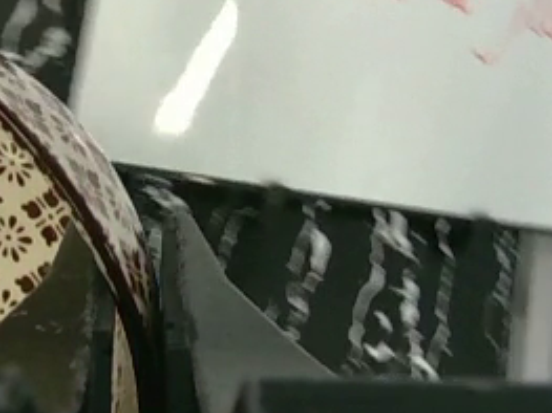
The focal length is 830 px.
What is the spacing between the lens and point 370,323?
1.905 feet

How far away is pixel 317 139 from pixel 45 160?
43.0 centimetres

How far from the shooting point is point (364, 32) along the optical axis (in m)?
0.495

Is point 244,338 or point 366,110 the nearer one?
point 244,338

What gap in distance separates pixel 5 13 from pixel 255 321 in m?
0.481

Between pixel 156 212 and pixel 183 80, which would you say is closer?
pixel 183 80

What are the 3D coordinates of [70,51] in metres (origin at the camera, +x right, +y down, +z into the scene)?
(-0.137, -0.103, 0.531)

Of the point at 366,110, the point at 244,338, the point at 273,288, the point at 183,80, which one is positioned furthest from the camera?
the point at 273,288

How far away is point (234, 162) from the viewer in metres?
0.521

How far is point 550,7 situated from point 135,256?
1.506ft

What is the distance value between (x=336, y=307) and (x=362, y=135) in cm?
12.1

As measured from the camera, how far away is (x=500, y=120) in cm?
54.6

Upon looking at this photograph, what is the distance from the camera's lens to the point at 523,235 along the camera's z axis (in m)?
0.628

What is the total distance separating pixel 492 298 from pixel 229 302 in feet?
1.772

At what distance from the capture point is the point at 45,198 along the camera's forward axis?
14.9 centimetres

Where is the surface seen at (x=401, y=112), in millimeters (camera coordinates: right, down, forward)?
(78, -60, 528)

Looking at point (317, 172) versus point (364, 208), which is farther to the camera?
point (364, 208)

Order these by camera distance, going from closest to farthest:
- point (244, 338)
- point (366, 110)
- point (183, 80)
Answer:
point (244, 338), point (183, 80), point (366, 110)

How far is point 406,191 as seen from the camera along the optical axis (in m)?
0.559

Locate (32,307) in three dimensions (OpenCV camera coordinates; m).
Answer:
(-0.028, 0.012, 0.094)

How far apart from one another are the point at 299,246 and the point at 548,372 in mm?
211

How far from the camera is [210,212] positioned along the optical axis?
55.2 centimetres

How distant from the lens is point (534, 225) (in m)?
0.595
